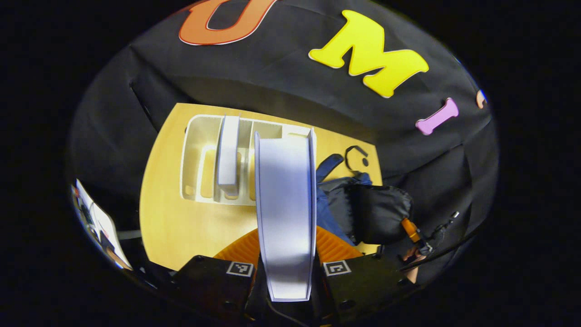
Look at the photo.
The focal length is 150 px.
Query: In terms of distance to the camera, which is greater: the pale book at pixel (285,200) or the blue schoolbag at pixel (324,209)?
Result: The blue schoolbag.
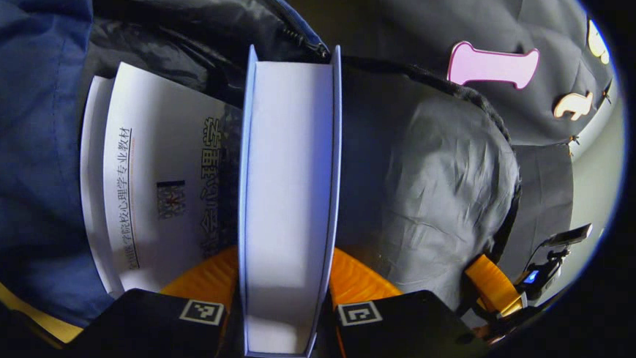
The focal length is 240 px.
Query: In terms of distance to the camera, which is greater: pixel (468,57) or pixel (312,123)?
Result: Pixel (468,57).
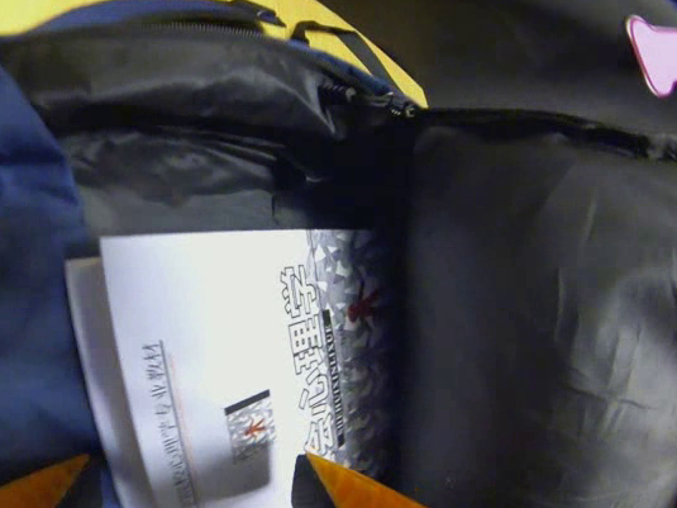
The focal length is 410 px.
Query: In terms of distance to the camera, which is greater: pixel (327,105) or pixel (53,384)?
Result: Pixel (327,105).
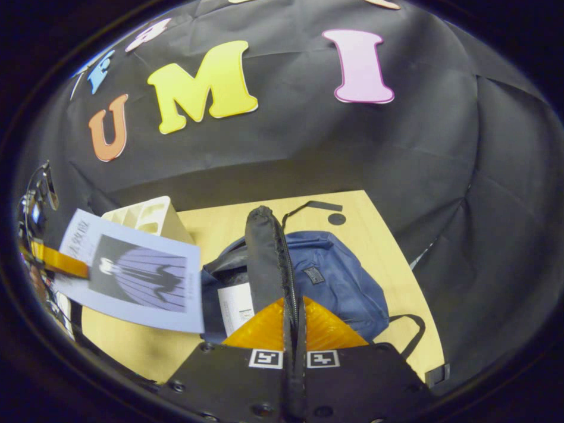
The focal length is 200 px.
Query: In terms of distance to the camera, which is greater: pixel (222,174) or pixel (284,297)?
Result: Pixel (222,174).
